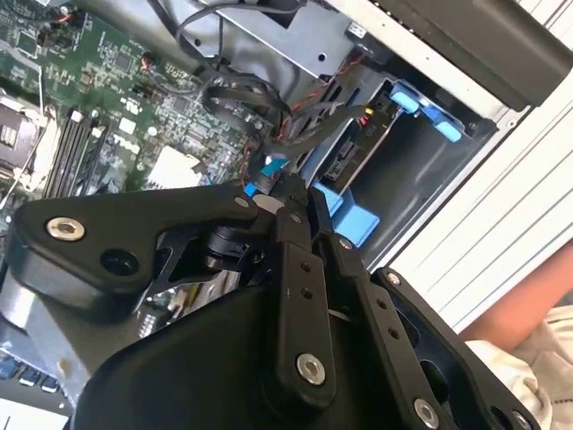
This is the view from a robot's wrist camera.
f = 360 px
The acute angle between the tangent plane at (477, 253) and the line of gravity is 90 degrees.
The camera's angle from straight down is 29 degrees.
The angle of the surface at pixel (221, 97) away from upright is 82 degrees.
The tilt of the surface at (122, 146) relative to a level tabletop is 2 degrees.
